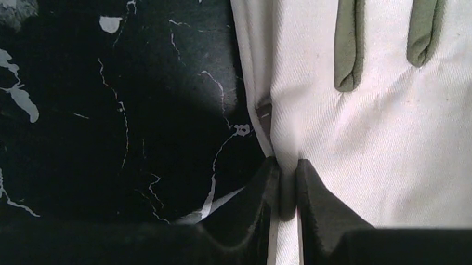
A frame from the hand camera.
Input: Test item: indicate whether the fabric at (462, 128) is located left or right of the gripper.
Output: Right
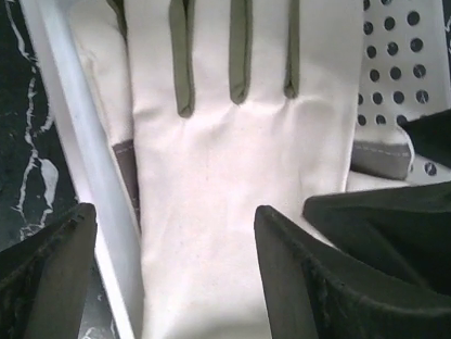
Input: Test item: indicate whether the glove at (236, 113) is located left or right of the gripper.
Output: Right
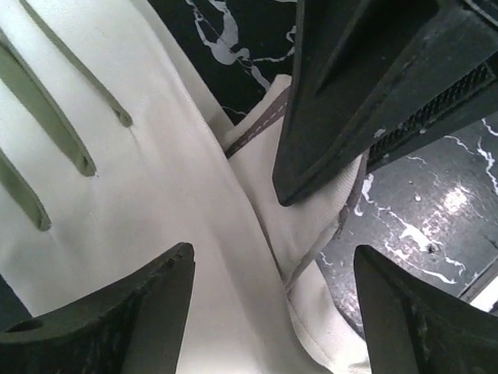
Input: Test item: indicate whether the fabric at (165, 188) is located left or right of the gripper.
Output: Left
